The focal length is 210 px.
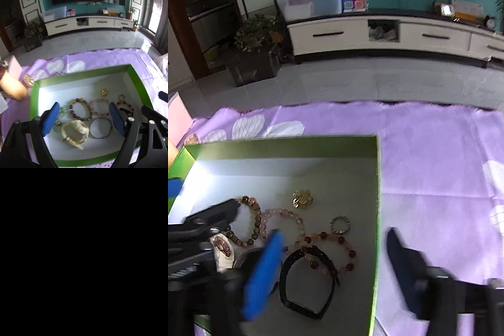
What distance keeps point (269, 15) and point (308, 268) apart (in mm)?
2020

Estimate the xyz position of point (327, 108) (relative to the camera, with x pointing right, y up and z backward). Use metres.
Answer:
(-0.015, 0.109, -0.374)

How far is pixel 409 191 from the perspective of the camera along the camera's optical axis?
0.244 m

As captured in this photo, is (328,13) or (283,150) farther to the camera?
(328,13)

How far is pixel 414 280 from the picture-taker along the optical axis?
0.229 feet

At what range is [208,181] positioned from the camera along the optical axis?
0.971 ft

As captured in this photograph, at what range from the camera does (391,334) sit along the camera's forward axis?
0.146m

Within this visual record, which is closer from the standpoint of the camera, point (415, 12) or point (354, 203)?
point (354, 203)

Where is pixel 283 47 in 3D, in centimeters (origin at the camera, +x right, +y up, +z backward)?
(-44.1, 103.8, -155.9)

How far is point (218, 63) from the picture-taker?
223.5 cm

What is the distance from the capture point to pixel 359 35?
1370 mm

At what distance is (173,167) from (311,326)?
10.48 inches

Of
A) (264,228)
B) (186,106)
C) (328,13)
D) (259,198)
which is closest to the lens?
(264,228)

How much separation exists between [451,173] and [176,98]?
0.559 metres

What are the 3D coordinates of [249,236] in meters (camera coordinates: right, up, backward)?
(-0.104, -0.082, -0.228)

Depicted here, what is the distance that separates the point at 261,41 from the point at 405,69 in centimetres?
121.7

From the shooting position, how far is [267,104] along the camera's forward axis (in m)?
1.279

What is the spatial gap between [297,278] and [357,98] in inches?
44.25

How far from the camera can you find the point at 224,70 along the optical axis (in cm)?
196.5

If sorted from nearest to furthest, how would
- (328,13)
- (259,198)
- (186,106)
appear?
(259,198) → (328,13) → (186,106)

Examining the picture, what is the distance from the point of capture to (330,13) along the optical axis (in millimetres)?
1266

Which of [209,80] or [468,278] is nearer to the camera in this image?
[468,278]

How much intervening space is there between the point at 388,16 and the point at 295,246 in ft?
5.333
